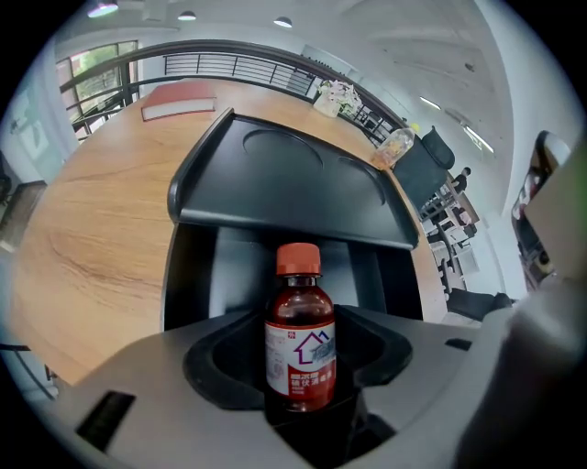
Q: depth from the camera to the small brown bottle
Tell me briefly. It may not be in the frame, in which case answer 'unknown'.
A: Depth: 64 millimetres.
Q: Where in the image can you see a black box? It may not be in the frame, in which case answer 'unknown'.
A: [235, 275]
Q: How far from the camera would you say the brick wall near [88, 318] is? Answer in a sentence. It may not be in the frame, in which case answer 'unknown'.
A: unknown
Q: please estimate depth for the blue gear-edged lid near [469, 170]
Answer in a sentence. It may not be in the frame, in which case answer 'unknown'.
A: unknown
